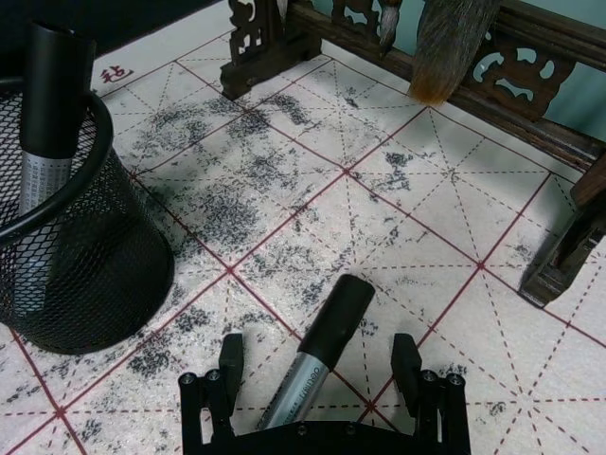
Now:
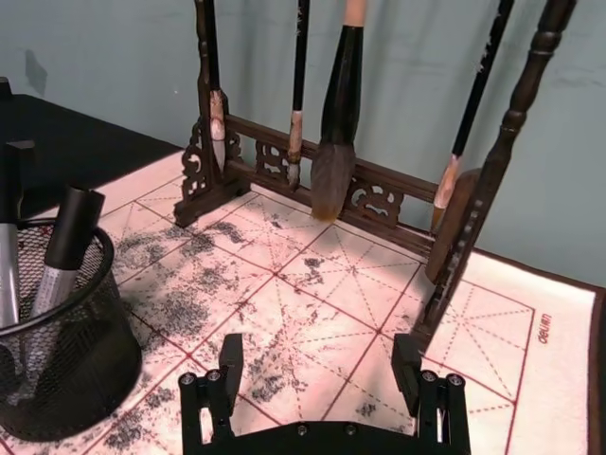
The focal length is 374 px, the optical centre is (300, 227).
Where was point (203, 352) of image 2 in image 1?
[247, 267]
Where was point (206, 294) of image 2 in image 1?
[256, 191]
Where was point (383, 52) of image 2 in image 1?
out of view
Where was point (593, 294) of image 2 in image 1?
out of view
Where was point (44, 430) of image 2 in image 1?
[62, 344]
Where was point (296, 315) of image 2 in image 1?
[370, 230]
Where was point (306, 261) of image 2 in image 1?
[388, 156]
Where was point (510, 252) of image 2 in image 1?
out of view
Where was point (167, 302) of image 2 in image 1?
[207, 198]
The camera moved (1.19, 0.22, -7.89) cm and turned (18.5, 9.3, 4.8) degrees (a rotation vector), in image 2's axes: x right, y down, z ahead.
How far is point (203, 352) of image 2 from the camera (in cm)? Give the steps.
Match in image 1: (247, 267)
Lens distortion: small
Without the rotation = (247, 267) rotated by (-18.5, -9.3, -4.8) degrees = (184, 411)
Shift in y = 411 - 352 = 59 px
Pixels from centre = 411 - 227 = 184 px
Depth = (focal length · move down - pixels from centre · move ahead) / shift = (374 · 0.22 - 184 · (-7.89)) / 59 = (82.28 - (-1451.76)) / 59 = 1534.04 / 59 = 26.0 cm
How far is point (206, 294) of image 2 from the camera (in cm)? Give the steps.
Match in image 1: (256, 191)
Lens distortion: small
Without the rotation = (256, 191) rotated by (-18.5, -9.3, -4.8) degrees = (193, 321)
Shift in y = 321 - 294 = 27 px
Pixels from centre = 321 - 227 = 94 px
Depth = (focal length · move down - pixels from centre · move ahead) / shift = (374 · 0.22 - 94 · (-7.89)) / 27 = (82.28 - (-741.66)) / 27 = 823.94 / 27 = 30.5 cm
